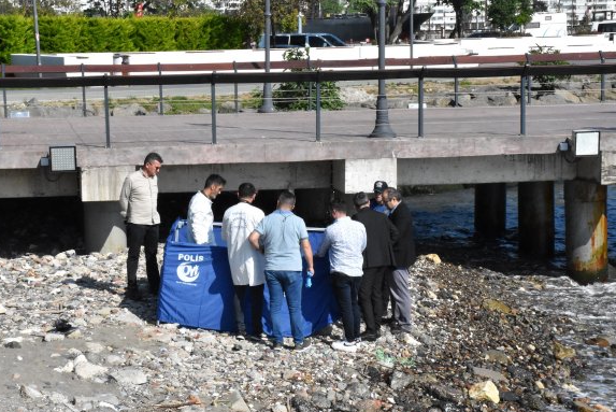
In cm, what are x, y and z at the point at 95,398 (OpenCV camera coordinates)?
(-182, 165, 966)

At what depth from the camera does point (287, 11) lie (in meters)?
48.5

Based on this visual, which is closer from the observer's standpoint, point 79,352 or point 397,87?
point 79,352

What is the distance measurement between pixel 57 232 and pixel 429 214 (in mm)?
9156

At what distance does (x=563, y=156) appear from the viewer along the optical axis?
17.2m

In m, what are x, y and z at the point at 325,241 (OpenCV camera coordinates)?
(0.18, 0.37, 11.73)

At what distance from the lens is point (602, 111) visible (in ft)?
73.8

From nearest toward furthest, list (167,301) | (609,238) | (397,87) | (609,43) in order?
(167,301)
(609,238)
(397,87)
(609,43)

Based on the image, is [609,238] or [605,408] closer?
[605,408]

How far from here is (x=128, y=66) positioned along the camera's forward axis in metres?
26.4

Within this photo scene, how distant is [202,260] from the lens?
12024 millimetres

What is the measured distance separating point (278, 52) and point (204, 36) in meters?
10.2

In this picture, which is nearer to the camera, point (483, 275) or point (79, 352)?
point (79, 352)

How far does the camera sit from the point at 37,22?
3908 cm

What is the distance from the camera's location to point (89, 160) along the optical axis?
15.6 meters

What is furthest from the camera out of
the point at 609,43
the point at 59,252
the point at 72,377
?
the point at 609,43

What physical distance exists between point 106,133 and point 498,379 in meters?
7.02

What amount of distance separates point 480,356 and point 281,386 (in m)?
2.85

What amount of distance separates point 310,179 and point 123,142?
9.57 ft

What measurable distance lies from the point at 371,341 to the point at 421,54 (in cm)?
3208

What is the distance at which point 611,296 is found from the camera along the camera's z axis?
16.8 metres

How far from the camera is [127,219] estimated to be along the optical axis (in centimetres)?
1293

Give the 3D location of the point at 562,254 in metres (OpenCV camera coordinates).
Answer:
(4.51, 0.86, 20.20)
